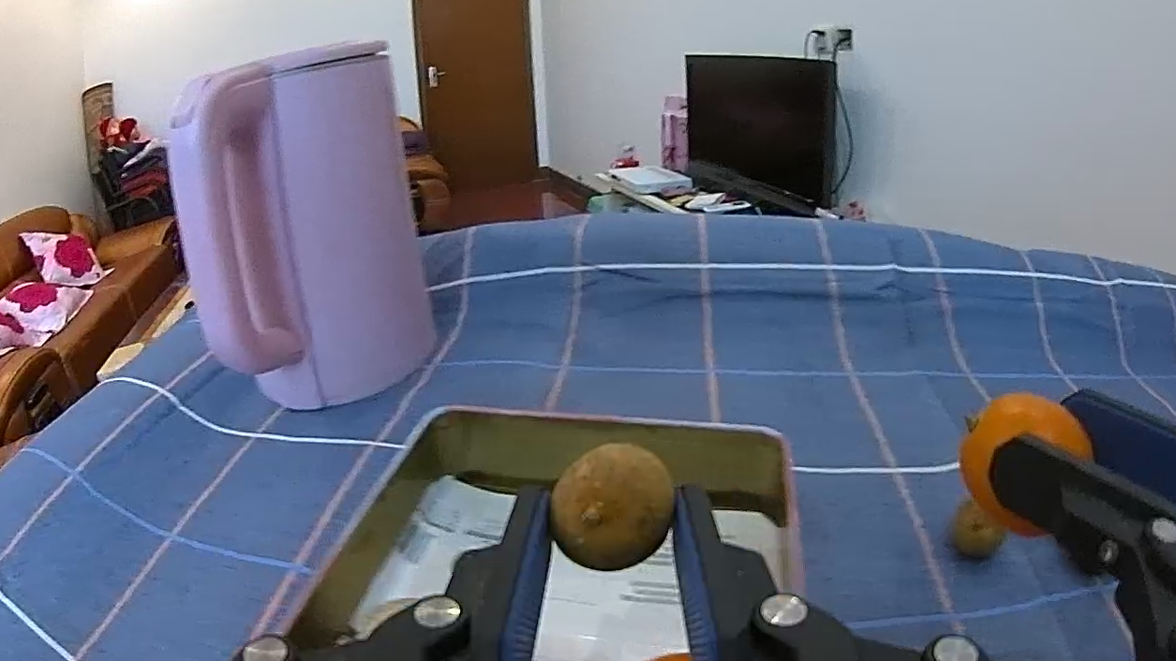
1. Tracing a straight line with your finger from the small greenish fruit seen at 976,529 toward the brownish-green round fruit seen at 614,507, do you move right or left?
left
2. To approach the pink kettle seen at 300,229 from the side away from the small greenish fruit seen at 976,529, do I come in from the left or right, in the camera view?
left
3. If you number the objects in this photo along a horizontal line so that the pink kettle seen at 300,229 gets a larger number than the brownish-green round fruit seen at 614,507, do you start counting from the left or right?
right
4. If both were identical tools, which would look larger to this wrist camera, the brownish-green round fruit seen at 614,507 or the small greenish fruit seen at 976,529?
the brownish-green round fruit
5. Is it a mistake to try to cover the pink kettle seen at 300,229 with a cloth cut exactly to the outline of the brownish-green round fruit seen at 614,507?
yes
